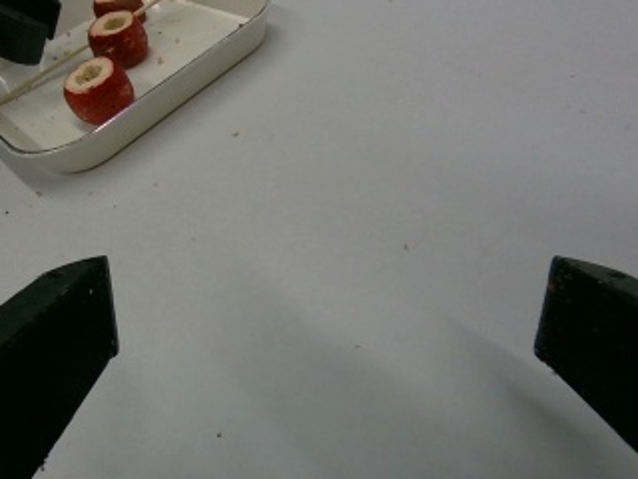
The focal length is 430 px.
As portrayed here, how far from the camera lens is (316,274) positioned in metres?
0.139

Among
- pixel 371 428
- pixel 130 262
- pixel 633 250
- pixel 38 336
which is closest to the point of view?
pixel 38 336

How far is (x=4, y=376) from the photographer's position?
2.15 inches

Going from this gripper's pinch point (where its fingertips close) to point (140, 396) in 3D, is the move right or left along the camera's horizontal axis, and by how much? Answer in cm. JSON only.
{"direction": "left", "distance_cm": 5.1}

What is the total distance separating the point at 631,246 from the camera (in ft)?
0.430

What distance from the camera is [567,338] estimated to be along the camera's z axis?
85 mm

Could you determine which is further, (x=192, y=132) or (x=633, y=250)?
(x=192, y=132)

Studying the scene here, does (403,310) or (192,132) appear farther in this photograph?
(192,132)

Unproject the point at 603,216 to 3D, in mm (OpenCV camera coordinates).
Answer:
(86, -7, 138)

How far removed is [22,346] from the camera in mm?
58

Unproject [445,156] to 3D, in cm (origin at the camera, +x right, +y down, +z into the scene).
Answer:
(4.6, -3.0, 16.2)

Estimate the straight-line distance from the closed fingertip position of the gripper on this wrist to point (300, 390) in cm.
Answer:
3.5

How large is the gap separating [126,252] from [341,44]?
0.473 feet

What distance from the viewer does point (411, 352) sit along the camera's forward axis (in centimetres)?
12.0

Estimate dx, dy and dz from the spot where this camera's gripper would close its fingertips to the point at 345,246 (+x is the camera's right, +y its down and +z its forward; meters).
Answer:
(0.009, -0.004, 0.031)

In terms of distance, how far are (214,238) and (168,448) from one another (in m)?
0.069

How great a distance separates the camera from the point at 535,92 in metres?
0.176

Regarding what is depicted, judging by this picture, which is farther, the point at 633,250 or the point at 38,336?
the point at 633,250

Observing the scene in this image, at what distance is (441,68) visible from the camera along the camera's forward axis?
0.193 meters

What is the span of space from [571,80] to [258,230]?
137 mm

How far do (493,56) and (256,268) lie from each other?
5.52 inches

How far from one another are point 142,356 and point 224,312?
2.8 centimetres

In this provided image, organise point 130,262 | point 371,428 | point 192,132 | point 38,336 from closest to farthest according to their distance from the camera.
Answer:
point 38,336
point 371,428
point 130,262
point 192,132

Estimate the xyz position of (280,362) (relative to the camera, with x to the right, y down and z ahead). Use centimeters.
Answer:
(-1.1, 3.5, 12.2)

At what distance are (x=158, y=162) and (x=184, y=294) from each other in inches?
2.78

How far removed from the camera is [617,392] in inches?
2.96

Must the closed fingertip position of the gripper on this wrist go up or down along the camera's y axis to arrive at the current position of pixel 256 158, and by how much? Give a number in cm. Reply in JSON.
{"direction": "up", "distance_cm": 3.9}
